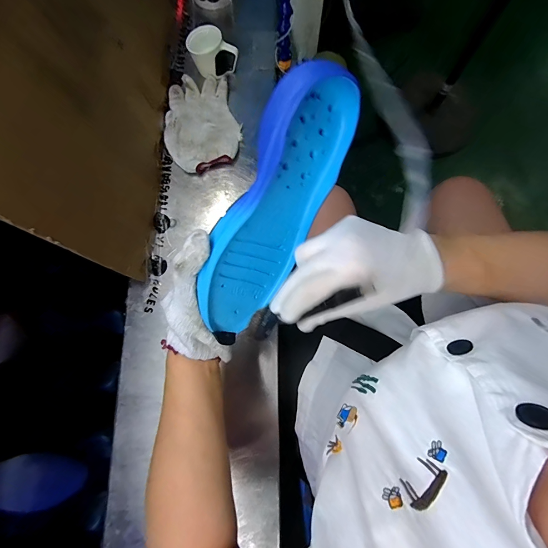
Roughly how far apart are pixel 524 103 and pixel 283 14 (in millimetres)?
1789

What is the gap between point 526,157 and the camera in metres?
1.558

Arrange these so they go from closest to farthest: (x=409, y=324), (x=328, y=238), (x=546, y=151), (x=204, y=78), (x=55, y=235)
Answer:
(x=328, y=238) < (x=55, y=235) < (x=409, y=324) < (x=204, y=78) < (x=546, y=151)

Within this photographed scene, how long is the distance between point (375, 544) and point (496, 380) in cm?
11.6

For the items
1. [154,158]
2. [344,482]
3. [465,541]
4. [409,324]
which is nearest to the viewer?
[465,541]

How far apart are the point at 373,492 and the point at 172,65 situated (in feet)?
2.295

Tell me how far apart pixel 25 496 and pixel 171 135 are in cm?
62.1

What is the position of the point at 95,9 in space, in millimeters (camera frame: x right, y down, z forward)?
(-211, -314, 366)

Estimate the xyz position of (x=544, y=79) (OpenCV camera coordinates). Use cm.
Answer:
(137.1, -98.5, 156.7)

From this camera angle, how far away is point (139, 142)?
1.598 feet

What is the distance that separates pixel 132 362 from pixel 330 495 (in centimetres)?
38.6

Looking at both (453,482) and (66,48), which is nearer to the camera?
(453,482)

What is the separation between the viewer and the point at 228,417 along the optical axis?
47.8 cm

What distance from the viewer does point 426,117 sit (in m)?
1.293

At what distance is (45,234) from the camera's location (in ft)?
0.982

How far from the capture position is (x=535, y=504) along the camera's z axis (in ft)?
0.530

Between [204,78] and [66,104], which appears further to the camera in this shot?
[204,78]

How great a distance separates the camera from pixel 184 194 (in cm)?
54.1

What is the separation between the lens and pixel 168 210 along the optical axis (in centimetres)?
53.7

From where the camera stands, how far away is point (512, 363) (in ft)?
0.661

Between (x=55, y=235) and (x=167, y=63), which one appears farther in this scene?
(x=167, y=63)

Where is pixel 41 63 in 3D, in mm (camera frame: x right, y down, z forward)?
(-221, -200, 293)

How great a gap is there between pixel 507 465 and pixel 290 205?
246 millimetres
